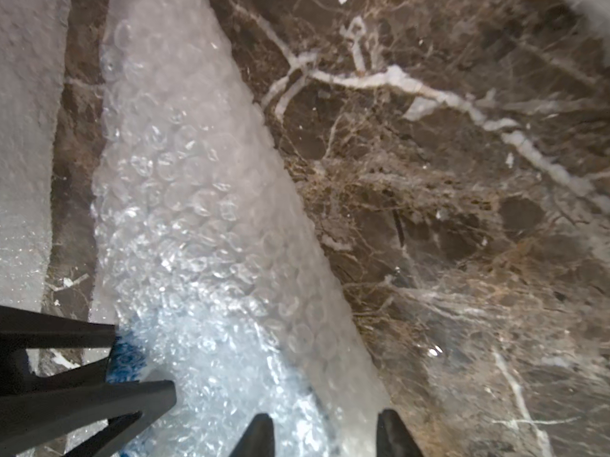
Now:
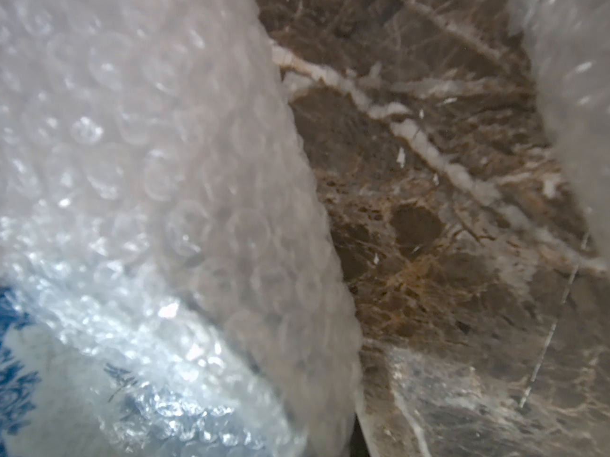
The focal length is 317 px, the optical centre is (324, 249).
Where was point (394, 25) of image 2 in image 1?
[507, 61]
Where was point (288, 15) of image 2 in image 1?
[420, 55]
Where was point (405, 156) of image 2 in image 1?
[513, 158]
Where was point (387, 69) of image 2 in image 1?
[501, 93]
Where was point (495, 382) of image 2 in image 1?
[587, 343]
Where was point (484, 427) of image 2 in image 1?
[577, 382]
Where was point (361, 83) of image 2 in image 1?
[478, 104]
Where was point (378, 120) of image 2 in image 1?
[491, 131]
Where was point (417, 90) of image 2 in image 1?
[525, 108]
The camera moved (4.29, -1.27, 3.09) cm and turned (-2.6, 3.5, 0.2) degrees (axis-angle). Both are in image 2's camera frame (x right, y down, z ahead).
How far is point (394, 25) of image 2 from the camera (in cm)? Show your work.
In image 1: (507, 61)
Lens distortion: small, but non-square pixels can throw off triangulation
Depth: about 9.3 cm
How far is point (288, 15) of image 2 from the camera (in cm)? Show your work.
In image 1: (420, 55)
Lens distortion: small, but non-square pixels can throw off triangulation
Depth: about 9.9 cm
